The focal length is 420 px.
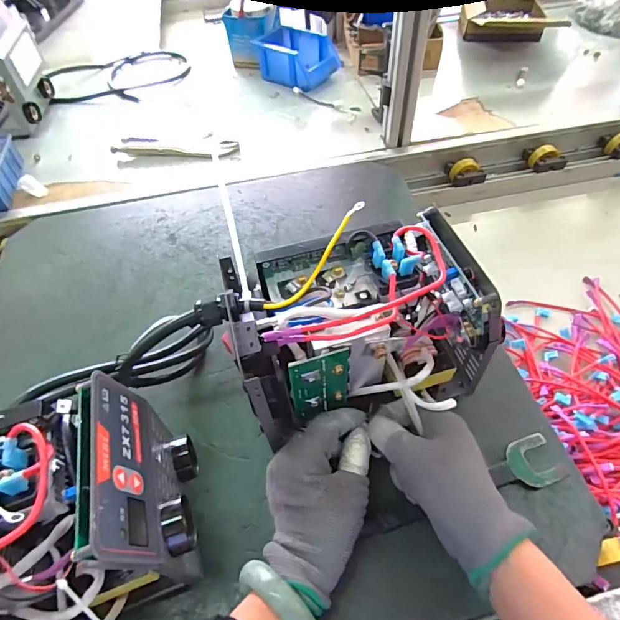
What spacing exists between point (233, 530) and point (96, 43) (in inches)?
48.08

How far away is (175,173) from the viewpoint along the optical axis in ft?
2.310

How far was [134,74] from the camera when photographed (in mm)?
910

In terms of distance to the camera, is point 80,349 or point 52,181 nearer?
point 80,349

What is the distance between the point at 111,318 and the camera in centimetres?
51.0

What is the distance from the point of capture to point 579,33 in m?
0.962

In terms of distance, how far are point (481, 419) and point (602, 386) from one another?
0.624ft

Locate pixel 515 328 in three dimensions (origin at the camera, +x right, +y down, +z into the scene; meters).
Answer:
(0.277, 0.025, 0.565)

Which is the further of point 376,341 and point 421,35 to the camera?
point 421,35

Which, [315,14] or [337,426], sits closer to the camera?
[337,426]

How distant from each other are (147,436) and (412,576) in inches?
9.33

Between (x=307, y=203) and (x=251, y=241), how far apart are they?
105mm

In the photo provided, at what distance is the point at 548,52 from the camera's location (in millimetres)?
917

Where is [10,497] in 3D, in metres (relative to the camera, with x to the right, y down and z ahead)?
(-0.179, 0.112, 0.250)

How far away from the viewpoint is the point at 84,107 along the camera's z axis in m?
0.836

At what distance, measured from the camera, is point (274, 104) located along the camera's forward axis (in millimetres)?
809

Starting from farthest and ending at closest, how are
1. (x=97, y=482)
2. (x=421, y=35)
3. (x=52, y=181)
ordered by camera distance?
(x=52, y=181) → (x=421, y=35) → (x=97, y=482)

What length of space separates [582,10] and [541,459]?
1.123 m

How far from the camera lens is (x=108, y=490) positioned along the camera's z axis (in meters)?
0.237

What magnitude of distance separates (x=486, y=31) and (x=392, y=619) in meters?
1.058

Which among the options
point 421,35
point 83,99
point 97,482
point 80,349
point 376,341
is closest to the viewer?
point 97,482

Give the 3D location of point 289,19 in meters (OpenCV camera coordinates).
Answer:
(-0.046, -0.635, 0.916)

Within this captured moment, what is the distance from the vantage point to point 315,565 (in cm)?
29.0
